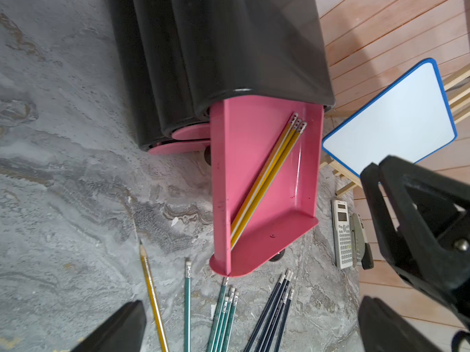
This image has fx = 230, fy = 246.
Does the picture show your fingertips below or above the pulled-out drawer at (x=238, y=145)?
below
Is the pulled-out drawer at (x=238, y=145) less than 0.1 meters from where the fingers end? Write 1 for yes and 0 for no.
0
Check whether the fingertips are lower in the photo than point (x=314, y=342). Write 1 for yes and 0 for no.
0
